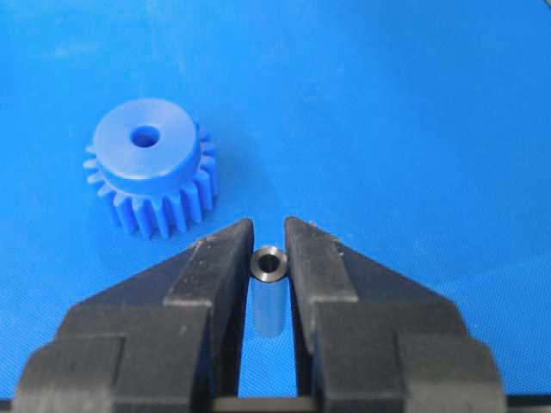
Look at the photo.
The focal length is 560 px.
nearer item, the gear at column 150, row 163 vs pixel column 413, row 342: pixel column 413, row 342
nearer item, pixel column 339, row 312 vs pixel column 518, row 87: pixel column 339, row 312
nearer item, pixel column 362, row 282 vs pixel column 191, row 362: pixel column 191, row 362
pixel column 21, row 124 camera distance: 0.32 meters
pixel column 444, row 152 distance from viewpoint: 0.32 meters
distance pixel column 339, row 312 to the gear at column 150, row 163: 0.18 meters
